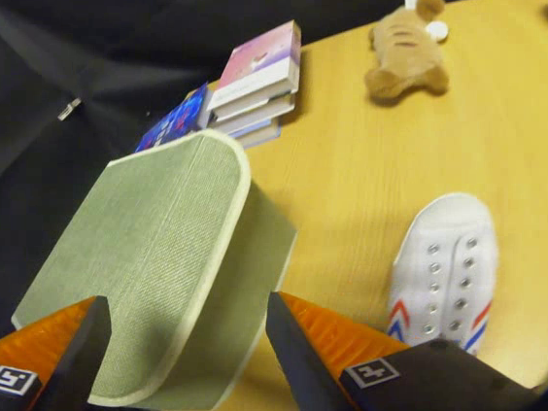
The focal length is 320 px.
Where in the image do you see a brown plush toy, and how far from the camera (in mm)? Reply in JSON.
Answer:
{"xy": [406, 53], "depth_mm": 369}

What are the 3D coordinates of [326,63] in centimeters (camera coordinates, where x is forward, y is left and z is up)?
(58.4, -12.3, 31.9)

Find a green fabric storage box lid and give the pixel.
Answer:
(153,237)

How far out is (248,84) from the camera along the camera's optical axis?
19.02 inches

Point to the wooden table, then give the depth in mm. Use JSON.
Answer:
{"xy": [357, 169], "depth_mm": 385}

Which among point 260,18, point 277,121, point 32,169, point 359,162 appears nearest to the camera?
point 359,162

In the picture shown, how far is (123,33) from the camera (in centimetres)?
71.9

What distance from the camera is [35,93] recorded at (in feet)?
2.678

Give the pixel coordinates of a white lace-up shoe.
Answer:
(443, 272)

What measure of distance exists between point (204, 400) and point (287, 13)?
81.7 cm

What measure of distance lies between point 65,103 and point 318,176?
3.326 feet

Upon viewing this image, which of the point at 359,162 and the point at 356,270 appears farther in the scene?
the point at 359,162

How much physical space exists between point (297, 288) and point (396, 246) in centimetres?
11.1

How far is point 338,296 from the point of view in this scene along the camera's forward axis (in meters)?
0.295

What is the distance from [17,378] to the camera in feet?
0.177

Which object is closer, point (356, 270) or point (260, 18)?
point (356, 270)

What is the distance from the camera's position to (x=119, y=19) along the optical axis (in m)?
0.668

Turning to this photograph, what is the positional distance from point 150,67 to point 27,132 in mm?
497

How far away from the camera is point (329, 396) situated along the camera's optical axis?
0.076 metres

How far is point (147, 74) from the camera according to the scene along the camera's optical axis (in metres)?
0.882

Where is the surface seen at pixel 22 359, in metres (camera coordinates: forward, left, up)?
(0.070, 0.077, -0.064)
